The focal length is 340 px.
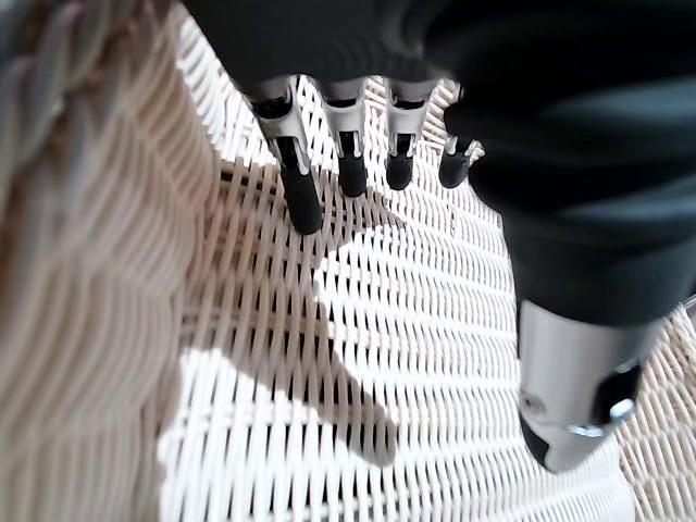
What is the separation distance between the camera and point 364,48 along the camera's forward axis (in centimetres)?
6.4

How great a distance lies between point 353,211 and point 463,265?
81 mm

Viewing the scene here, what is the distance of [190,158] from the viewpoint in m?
0.113

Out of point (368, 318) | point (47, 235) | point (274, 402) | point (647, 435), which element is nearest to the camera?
point (47, 235)

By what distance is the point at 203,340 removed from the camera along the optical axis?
0.375 feet

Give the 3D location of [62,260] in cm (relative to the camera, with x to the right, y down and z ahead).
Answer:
(-5.7, -0.4, 6.6)

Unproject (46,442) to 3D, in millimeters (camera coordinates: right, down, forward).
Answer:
(-60, 31, 66)

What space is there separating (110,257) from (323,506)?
9.7 cm

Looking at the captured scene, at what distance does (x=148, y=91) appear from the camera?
86 mm

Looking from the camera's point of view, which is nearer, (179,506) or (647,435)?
(179,506)

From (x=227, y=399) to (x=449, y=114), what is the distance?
10.2 centimetres

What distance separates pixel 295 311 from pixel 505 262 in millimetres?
167

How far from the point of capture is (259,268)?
137 millimetres

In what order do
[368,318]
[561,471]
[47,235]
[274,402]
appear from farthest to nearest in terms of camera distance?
[368,318]
[274,402]
[561,471]
[47,235]

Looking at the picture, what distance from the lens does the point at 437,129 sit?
0.247m

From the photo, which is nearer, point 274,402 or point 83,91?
point 83,91

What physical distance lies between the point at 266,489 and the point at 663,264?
11.2 centimetres

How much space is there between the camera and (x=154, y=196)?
9.4cm

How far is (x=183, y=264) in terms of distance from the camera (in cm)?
11.3

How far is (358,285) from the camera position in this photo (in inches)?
6.32

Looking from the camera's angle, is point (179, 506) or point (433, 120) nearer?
point (179, 506)

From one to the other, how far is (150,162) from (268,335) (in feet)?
0.220

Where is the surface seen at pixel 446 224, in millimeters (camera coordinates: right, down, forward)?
(59, -36, 221)
